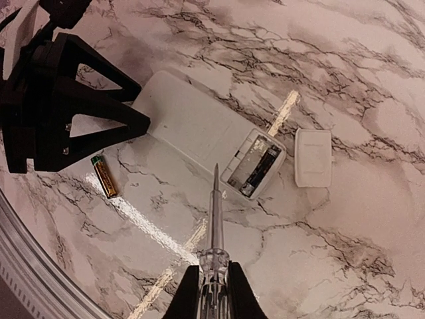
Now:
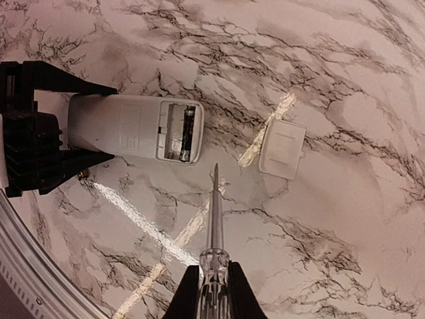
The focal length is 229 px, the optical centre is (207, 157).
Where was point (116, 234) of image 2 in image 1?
[150, 256]
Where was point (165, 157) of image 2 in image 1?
moved
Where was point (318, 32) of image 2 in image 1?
[348, 37]
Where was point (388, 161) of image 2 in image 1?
[418, 166]
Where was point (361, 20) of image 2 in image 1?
[385, 25]
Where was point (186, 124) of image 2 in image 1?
moved
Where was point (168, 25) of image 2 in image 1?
[194, 29]
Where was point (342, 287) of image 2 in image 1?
[377, 291]
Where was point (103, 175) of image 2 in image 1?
[132, 195]
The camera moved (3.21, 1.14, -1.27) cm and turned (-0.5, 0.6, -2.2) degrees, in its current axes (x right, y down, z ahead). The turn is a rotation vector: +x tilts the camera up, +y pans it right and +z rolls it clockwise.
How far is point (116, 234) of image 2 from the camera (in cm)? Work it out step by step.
Same point in image 1: (150, 256)
Lens distortion: too large to triangulate
Estimated depth ≈ 20.6 cm
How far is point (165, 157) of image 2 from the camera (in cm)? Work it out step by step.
Same point in image 1: it moved, so can't triangulate
Estimated depth ≈ 18.9 cm
